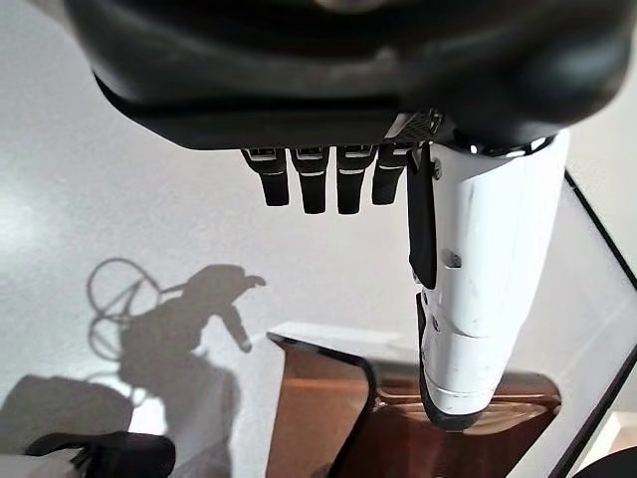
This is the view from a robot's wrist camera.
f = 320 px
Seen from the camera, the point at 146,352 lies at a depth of 52.3 centimetres.
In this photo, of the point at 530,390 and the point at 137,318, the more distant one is the point at 137,318.
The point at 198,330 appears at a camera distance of 56.7 centimetres.
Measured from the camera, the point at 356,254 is 76.8 centimetres away.
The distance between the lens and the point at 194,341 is 55.8 centimetres.
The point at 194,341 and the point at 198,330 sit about 1.9 centimetres from each other.
